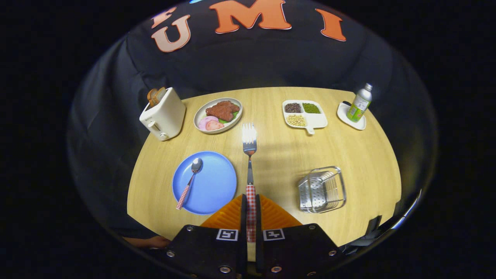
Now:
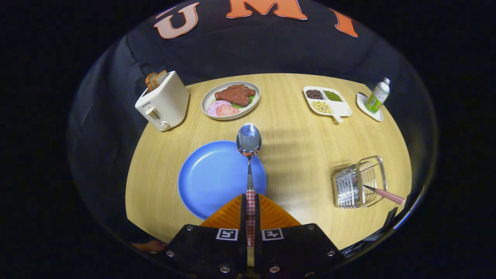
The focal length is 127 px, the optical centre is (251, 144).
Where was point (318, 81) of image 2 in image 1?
[301, 94]
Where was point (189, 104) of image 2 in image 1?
[185, 117]
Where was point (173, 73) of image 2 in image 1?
[171, 89]
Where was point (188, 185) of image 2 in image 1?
[181, 188]
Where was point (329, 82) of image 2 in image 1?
[313, 93]
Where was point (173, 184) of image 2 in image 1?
[169, 185]
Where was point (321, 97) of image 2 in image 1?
[299, 110]
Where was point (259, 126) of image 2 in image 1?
[239, 139]
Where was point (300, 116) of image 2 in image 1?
[276, 129]
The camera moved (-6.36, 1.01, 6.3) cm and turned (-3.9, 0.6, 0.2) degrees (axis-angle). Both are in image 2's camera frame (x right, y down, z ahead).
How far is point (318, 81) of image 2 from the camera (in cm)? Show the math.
Same point in image 1: (301, 94)
Lens distortion: too large to triangulate
Depth ≈ 41.4 cm
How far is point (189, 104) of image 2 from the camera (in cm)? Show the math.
Same point in image 1: (185, 117)
Lens distortion: too large to triangulate
Depth ≈ 43.9 cm
